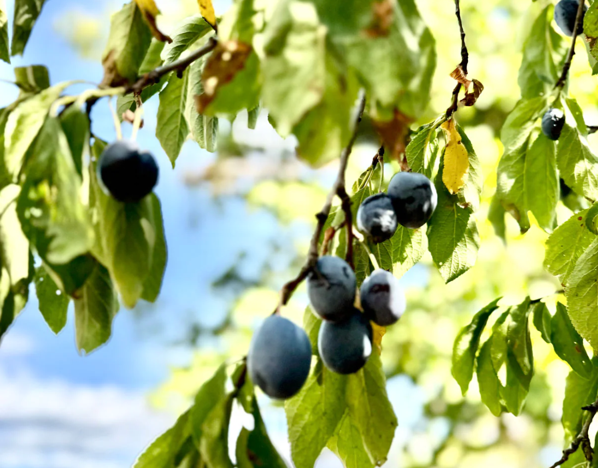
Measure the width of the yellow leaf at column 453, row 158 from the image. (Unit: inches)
0.5in
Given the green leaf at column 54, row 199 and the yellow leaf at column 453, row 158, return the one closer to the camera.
The green leaf
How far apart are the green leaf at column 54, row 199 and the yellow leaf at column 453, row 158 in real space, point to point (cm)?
24.6cm
